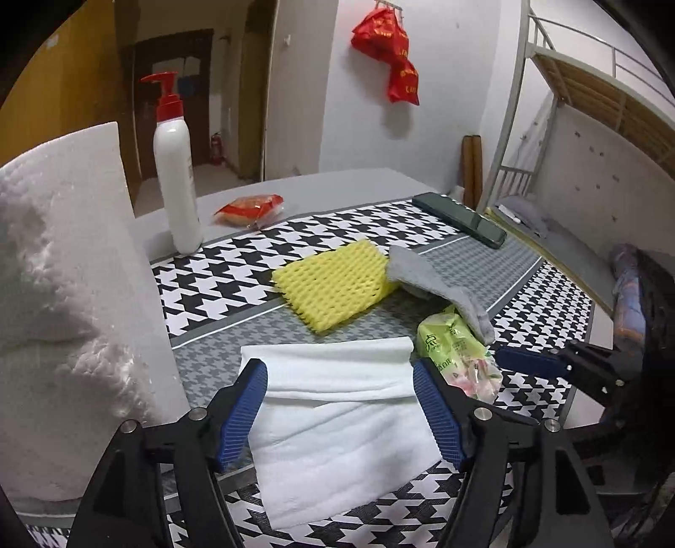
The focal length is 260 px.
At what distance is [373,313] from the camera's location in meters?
0.214

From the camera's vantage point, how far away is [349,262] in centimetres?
23.9

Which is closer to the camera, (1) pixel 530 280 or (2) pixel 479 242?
(1) pixel 530 280

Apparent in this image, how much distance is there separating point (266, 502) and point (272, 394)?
0.222 feet

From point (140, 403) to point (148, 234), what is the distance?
30.2cm

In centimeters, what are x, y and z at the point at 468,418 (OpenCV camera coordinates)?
(4.2, 4.1, 7.0)

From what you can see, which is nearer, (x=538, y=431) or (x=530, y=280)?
(x=538, y=431)

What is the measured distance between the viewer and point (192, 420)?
0.067 meters

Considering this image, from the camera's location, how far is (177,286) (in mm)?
212

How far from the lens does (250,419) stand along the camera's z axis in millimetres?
88

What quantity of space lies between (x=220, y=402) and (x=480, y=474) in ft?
0.275

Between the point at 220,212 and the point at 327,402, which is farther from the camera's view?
the point at 220,212

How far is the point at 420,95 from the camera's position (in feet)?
4.025

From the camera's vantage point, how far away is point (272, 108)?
56.74 inches

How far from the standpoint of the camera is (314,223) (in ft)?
1.030

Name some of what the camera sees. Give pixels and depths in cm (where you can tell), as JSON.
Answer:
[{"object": "folded white towel", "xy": [337, 400], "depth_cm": 15.0}, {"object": "bunk bed", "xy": [606, 94]}, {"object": "yellow foam net", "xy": [337, 286]}, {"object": "pump bottle", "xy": [177, 185], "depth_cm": 19.6}, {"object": "red snack packet", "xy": [248, 205], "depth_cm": 29.2}, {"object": "white foam block", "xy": [63, 274]}]

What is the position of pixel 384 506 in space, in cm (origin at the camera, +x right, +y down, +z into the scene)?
(2.5, 11.8, 10.7)

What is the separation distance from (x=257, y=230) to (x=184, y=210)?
97 mm
